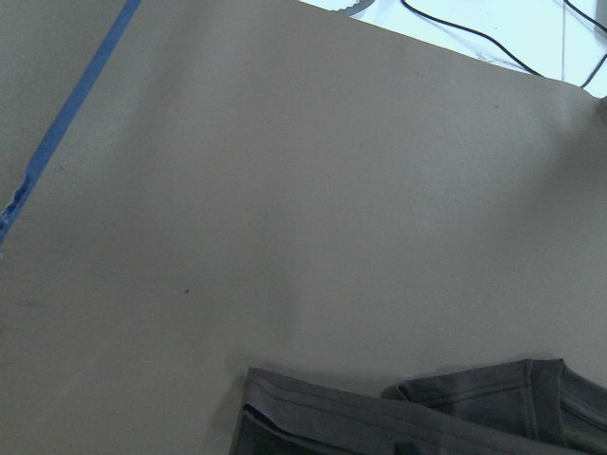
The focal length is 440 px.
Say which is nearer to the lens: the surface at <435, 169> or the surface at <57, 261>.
The surface at <57, 261>
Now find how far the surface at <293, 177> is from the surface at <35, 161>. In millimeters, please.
156 mm
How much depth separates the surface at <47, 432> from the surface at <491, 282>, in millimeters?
66 mm
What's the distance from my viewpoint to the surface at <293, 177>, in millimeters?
287 mm
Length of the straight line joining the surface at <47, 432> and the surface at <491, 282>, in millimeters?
263 mm
